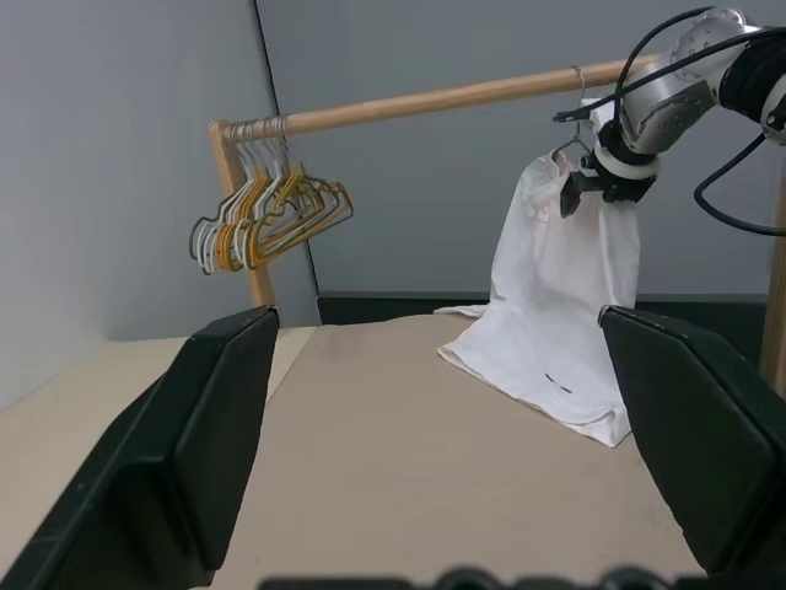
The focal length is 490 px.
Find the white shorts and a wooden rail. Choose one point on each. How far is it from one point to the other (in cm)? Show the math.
White shorts: at (560, 283), depth: about 58.7 cm
Wooden rail: at (430, 96), depth: about 64.4 cm
Gap in the image plane: about 29.4 cm
Depth gap = 64.4 - 58.7 = 5.7 cm
Total distance = sqrt(gap in the image plane^2 + depth gap^2) = sqrt(29.4^2 + 5.7^2) = 29.9 cm
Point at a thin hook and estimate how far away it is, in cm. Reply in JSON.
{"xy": [580, 86], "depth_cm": 58.8}
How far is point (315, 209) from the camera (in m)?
0.809
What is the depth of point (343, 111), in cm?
66.0
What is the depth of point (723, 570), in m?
0.066
